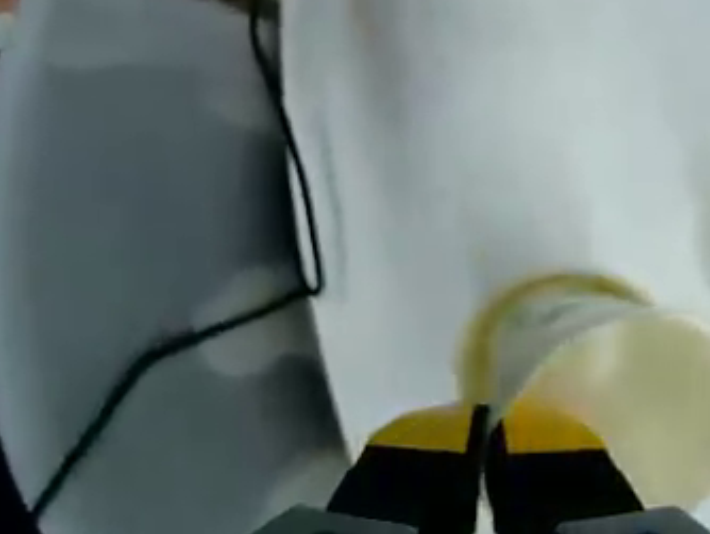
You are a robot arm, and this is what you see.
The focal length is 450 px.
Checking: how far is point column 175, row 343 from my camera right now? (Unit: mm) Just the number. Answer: 229
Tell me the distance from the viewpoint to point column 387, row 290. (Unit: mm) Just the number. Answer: 243
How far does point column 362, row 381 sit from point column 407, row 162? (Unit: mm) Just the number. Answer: 123
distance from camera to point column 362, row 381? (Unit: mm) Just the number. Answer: 249
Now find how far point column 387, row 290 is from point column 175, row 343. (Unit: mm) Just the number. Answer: 121
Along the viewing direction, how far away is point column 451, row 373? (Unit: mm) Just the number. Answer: 232
